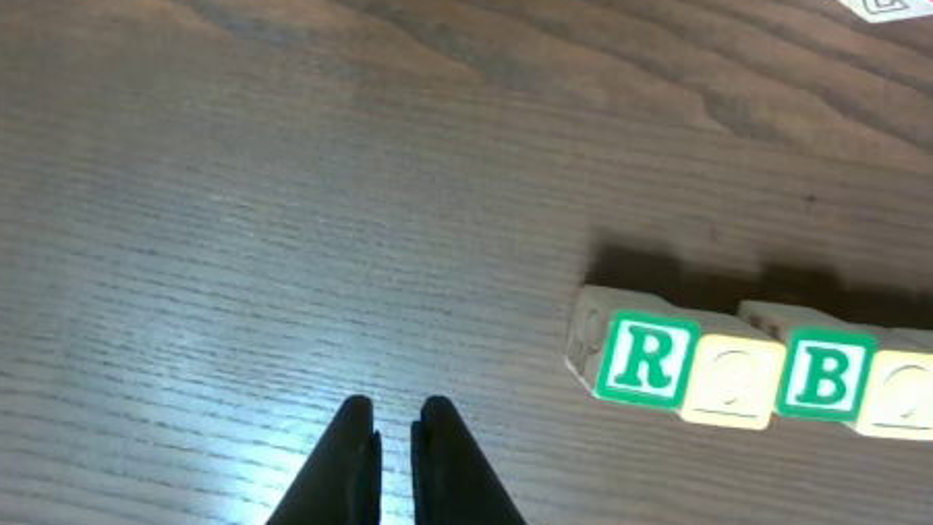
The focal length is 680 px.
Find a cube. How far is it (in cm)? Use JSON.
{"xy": [739, 353], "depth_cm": 21.2}
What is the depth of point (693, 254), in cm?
24.0
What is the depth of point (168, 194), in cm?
22.3
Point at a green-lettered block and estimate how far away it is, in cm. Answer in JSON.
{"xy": [649, 339], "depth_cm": 20.9}
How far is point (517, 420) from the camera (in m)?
0.243
